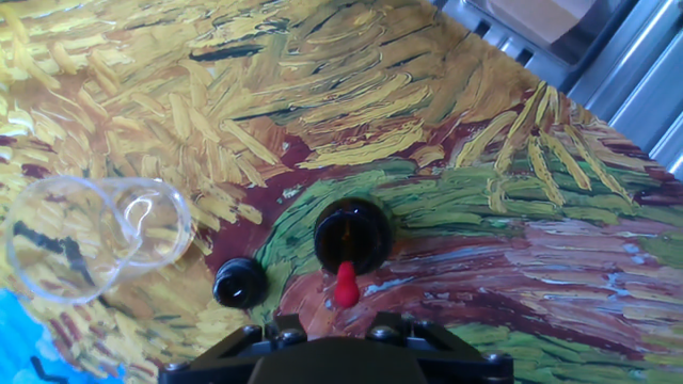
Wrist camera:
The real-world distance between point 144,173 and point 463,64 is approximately 28.4 centimetres.
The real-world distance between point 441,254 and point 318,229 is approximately 13.3 centimetres.
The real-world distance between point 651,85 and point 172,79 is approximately 38.5 centimetres.
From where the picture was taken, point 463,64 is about 38.6 centimetres away.
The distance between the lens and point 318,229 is 30.5 centimetres.
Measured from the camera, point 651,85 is 37.2 centimetres away.
